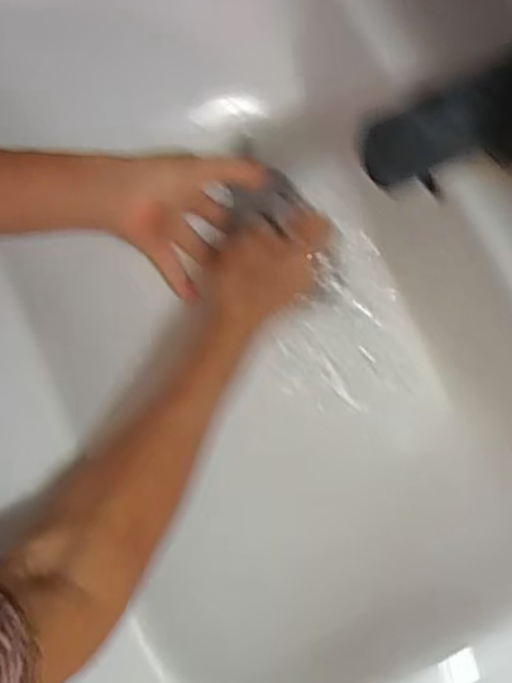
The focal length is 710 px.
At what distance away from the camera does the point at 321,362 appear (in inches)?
22.72

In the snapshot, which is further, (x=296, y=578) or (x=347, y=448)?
(x=347, y=448)

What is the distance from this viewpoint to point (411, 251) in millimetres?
577

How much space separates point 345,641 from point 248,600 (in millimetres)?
65

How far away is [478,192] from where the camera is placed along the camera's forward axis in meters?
0.473

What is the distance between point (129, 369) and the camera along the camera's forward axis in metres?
0.502

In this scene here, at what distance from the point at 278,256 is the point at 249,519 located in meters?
0.186

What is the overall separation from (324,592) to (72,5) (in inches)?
17.19

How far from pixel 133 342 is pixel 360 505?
0.642 ft

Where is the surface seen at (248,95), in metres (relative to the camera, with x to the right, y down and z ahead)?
(-0.006, -0.185, 0.516)

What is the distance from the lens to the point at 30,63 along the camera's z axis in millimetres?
490

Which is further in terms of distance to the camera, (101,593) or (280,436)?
(280,436)

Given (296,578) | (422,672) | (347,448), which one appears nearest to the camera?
(422,672)

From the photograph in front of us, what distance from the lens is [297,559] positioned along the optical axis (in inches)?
19.65

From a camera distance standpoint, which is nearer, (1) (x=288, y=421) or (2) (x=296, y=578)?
(2) (x=296, y=578)

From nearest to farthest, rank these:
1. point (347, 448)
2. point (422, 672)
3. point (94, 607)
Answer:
point (94, 607) → point (422, 672) → point (347, 448)

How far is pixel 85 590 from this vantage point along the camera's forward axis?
340mm

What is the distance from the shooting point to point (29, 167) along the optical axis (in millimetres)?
419

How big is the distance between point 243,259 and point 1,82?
0.223m

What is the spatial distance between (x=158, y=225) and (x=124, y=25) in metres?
0.153

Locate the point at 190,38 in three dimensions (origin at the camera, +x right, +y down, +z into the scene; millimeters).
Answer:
(-49, -224, 501)

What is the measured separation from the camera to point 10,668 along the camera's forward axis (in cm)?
28.2

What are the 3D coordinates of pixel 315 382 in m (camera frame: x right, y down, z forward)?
(0.045, 0.030, 0.572)
